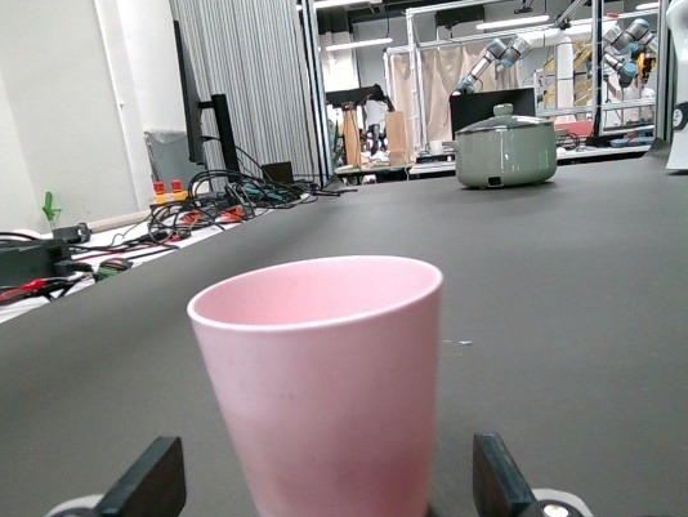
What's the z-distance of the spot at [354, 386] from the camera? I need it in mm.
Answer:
123 millimeters
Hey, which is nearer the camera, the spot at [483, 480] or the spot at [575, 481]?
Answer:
the spot at [483, 480]
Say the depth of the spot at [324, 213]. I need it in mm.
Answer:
1122 millimeters
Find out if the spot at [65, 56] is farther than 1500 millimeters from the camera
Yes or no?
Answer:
yes
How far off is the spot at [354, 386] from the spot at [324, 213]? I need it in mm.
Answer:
1008 millimeters
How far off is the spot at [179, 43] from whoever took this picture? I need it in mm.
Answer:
1225 millimeters
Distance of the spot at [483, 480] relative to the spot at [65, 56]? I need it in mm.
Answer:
3060 millimeters
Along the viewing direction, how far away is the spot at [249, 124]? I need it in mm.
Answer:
3056 millimeters
